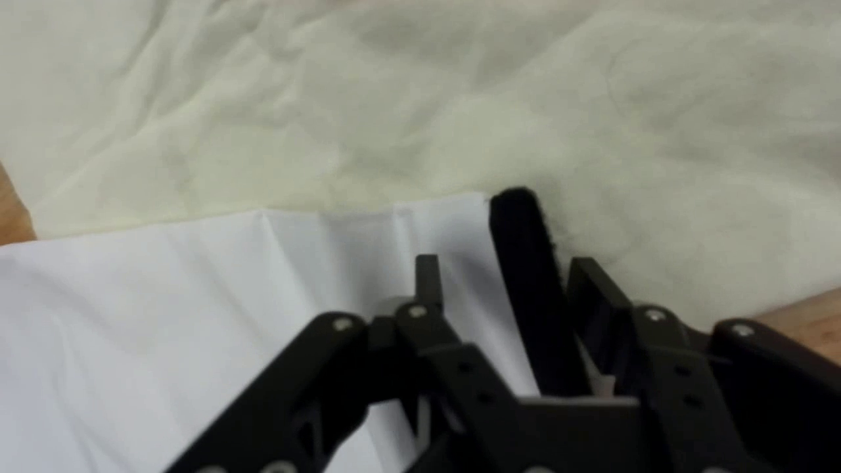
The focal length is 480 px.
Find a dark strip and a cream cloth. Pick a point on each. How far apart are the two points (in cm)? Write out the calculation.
Dark strip: pixel (533, 289), depth ≈ 15.8 cm
Cream cloth: pixel (394, 112), depth ≈ 17.7 cm
Difference across the image ≈ 7.9 cm
Depth difference = 17.7 - 15.8 = 1.9 cm
Distance = √(difference across the image² + depth difference²) = √(7.9² + 1.9²) = 8.1 cm
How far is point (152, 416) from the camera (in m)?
0.24
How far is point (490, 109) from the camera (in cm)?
16.7
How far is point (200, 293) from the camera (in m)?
0.22
